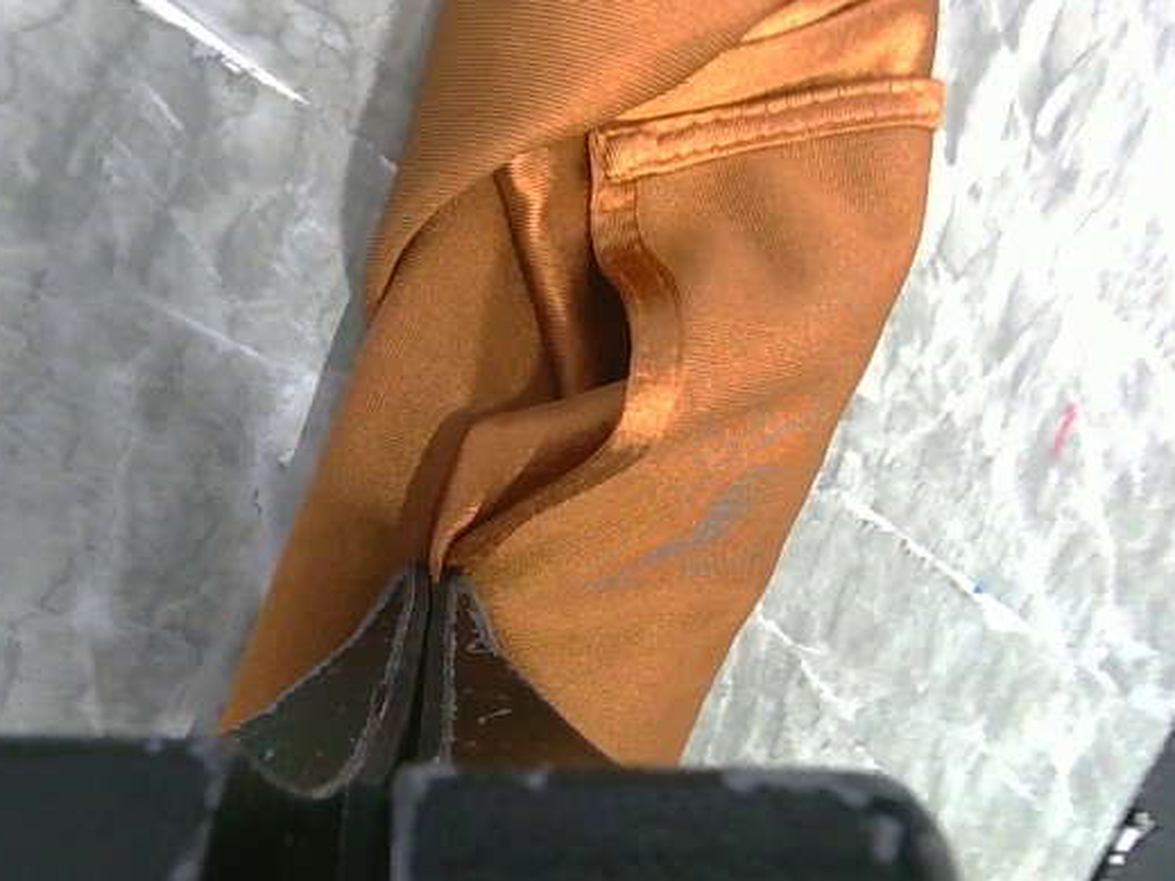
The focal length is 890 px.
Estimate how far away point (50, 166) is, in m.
0.12
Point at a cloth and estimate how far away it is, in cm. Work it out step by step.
Location: (648, 236)
Edges: (368, 270), (838, 414)
Size in the image = sqrt((838 - 368)**2 + (414 - 270)**2) = 492 px
Real size ~ 7.9 cm
Distance = focal length * real size / size in the image = 890 * 7.9 / 492 = 14.3 cm
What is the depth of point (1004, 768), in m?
0.25
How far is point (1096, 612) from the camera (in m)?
0.25
